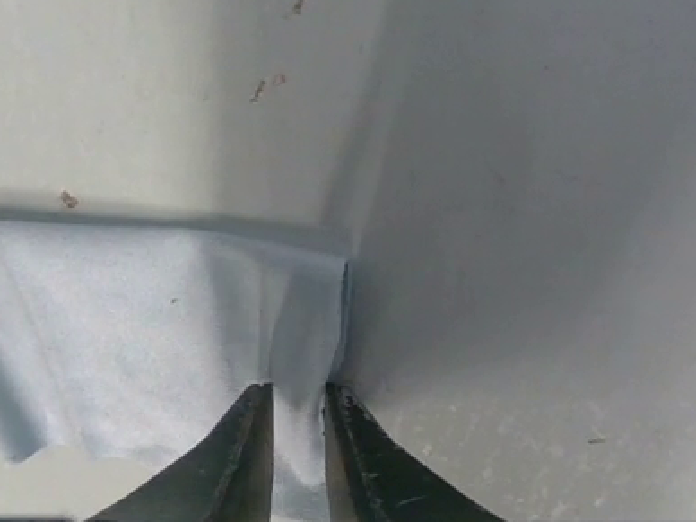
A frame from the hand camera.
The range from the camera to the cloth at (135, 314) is 16.1 cm.
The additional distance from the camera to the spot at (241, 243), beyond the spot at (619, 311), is 2.1 cm.
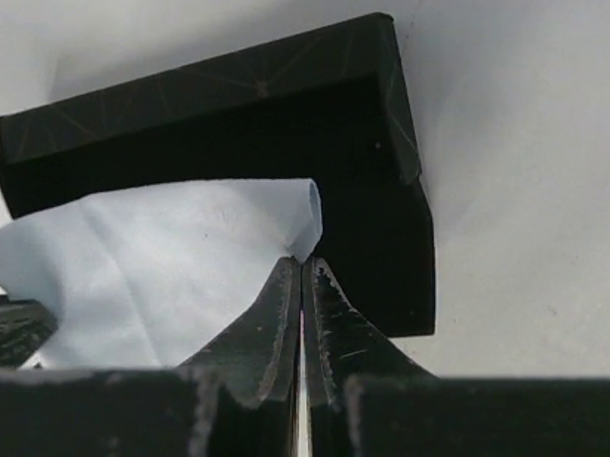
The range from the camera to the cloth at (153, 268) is 18.1 cm.
